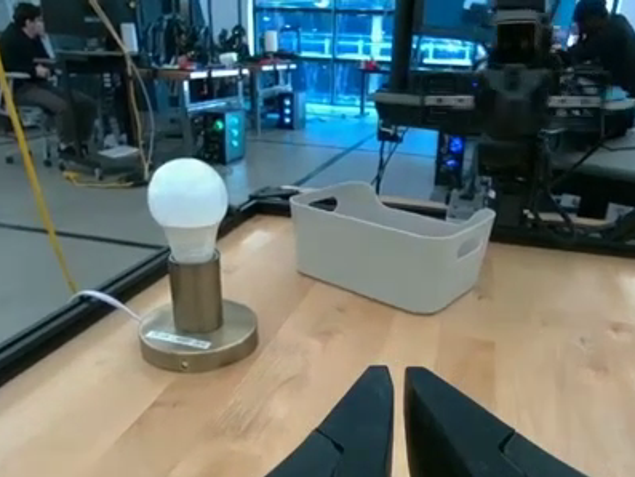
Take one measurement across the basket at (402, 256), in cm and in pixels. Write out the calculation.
Real size ≈ 20.1 cm
Edges: (295, 227), (480, 267)
Apparent size = sqrt((480 - 295)^2 + (267 - 227)^2) = 189 px
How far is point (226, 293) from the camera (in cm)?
53.9
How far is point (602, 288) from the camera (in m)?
0.597
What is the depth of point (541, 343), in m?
0.476
